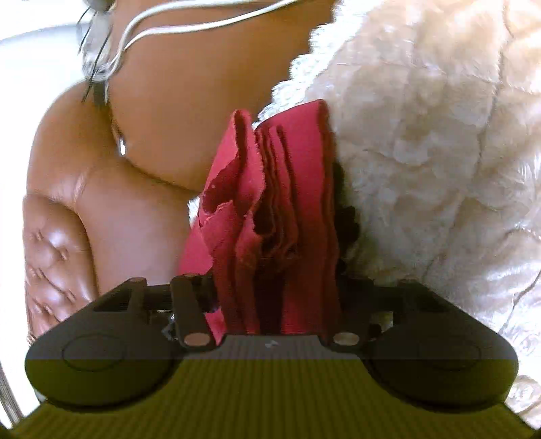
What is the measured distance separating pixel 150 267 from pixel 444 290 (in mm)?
454

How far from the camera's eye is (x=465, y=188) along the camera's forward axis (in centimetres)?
7.7

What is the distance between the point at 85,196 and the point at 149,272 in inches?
9.01

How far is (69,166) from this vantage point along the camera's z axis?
423mm

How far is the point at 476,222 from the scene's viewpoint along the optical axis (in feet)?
0.245

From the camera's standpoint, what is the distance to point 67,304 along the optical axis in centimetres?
38.6

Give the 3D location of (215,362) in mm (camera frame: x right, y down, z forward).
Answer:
(-13, 32, 48)

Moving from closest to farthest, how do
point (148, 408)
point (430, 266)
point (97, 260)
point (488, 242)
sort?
point (148, 408) → point (488, 242) → point (430, 266) → point (97, 260)

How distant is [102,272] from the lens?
0.423 m

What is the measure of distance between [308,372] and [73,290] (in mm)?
571

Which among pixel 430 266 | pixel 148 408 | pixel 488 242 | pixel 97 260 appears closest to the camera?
pixel 148 408

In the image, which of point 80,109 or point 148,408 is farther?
point 80,109

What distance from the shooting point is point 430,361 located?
0.045 m

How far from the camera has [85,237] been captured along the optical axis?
43.5 centimetres

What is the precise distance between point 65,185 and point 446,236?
2.135 feet

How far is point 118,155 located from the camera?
0.449m

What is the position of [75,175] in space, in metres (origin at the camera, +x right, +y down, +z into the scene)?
(-0.445, -0.100, 0.426)

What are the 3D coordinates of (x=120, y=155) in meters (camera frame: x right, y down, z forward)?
(-0.326, -0.137, 0.449)

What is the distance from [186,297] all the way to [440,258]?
10.2 centimetres

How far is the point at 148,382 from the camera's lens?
0.135 feet

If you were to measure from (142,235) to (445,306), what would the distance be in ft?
1.560

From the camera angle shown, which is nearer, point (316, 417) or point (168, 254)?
point (316, 417)

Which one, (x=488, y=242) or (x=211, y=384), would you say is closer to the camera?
(x=211, y=384)
